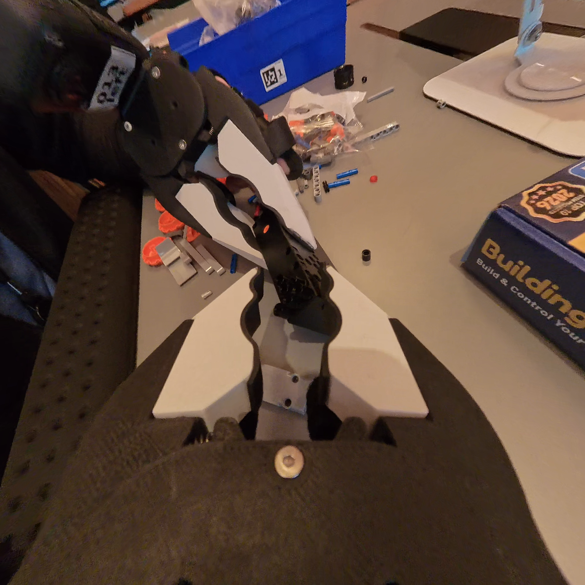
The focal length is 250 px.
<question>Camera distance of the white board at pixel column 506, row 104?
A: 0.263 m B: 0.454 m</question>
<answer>A</answer>
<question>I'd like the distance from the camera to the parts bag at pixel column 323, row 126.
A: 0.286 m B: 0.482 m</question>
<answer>A</answer>
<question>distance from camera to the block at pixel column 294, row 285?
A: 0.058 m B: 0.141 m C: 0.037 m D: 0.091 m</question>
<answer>B</answer>
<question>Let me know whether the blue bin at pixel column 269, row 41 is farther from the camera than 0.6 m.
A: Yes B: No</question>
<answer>B</answer>
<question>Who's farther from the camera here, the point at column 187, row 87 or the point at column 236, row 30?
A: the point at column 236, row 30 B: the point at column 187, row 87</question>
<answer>A</answer>
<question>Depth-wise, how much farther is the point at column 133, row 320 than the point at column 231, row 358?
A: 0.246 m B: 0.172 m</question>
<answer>B</answer>
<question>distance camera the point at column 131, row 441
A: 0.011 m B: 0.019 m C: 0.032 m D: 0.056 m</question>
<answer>D</answer>
